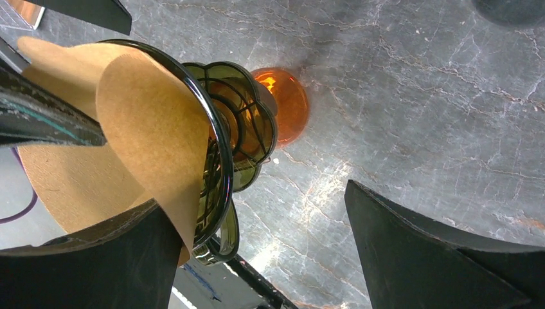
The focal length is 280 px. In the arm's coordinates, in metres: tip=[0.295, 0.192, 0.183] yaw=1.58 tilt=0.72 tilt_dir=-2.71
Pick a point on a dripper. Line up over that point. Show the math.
Dripper: pixel (247, 129)
Where the gripper would land: (321, 135)
Error right in the image ≈ -0.027 m
Error up in the image ≈ 0.024 m
Image right, in the arm's axes = (cos(yaw), sin(yaw)) = (cos(1.58), sin(1.58)) = (-0.009, 1.000)
Image up, in the arm's axes = (-sin(yaw), cos(yaw)) = (-1.000, -0.009)
Move = error right * image right + error up * image up = -0.027 * (-0.009, 1.000) + 0.024 * (-1.000, -0.009) = (-0.024, -0.027) m
New position = tip + move = (0.295, 0.192) + (-0.024, -0.027) = (0.271, 0.165) m
Distance to move = sqrt((-0.024)^2 + (-0.027)^2) = 0.036 m
Already lined up (within 0.02 m)? 0.036 >= 0.02, so no
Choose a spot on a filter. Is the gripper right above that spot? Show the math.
Filter: pixel (148, 129)
Where the gripper would land: (321, 135)
Error right in the image ≈ -0.030 m
Error up in the image ≈ 0.037 m
Image right, in the arm's axes = (cos(yaw), sin(yaw)) = (cos(1.58), sin(1.58)) = (-0.009, 1.000)
Image up, in the arm's axes = (-sin(yaw), cos(yaw)) = (-1.000, -0.009)
Move = error right * image right + error up * image up = -0.030 * (-0.009, 1.000) + 0.037 * (-1.000, -0.009) = (-0.037, -0.030) m
New position = tip + move = (0.295, 0.192) + (-0.037, -0.030) = (0.258, 0.162) m
Distance to move = sqrt((-0.037)^2 + (-0.030)^2) = 0.048 m
Lined up (within 0.02 m)? 0.048 >= 0.02, so no
